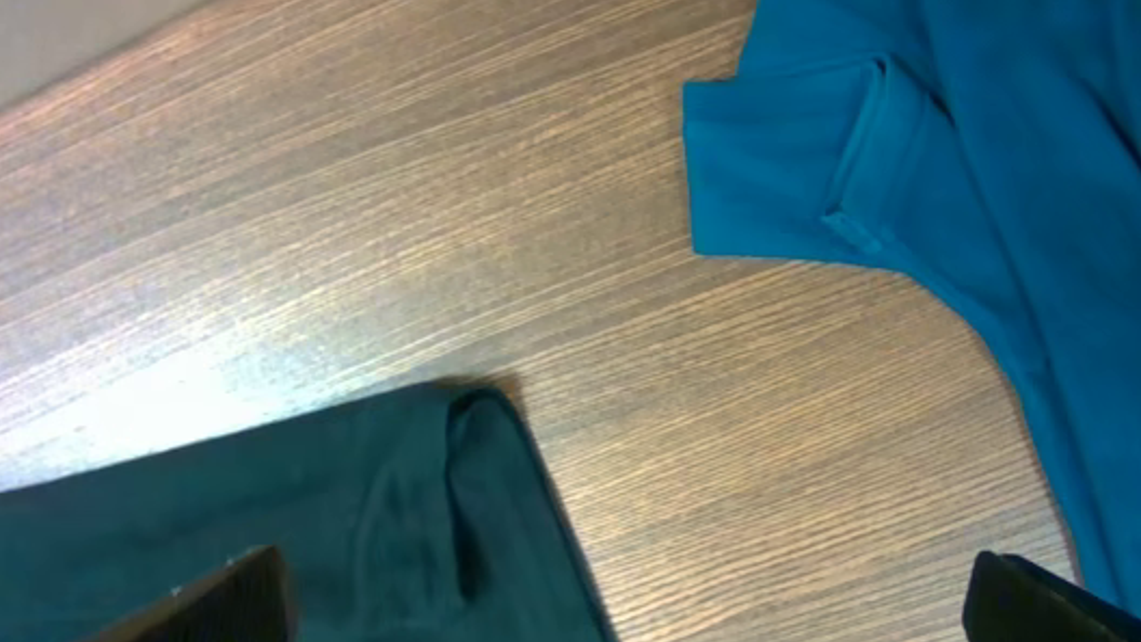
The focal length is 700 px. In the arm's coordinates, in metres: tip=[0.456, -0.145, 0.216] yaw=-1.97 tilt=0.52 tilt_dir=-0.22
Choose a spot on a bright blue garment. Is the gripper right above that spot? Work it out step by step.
Bright blue garment: pixel (1025, 122)
Where the gripper would land: (698, 447)
Error right in the image ≈ 0.141 m
Error up in the image ≈ 0.142 m
Image right, in the arm's axes = (cos(yaw), sin(yaw)) = (cos(-1.97), sin(-1.97)) = (-0.389, -0.921)
Image up, in the arm's axes = (-sin(yaw), cos(yaw)) = (0.921, -0.389)
Move = error right · image right + error up · image up = 0.141 · (-0.389, -0.921) + 0.142 · (0.921, -0.389) = (0.076, -0.185) m
Target = tip + move = (0.456, -0.145) + (0.076, -0.185) = (0.532, -0.330) m
Distance to move = √(0.076² + (-0.185)²) = 0.200 m
Lined up (within 0.02 m)? 0.200 ≥ 0.02, so no
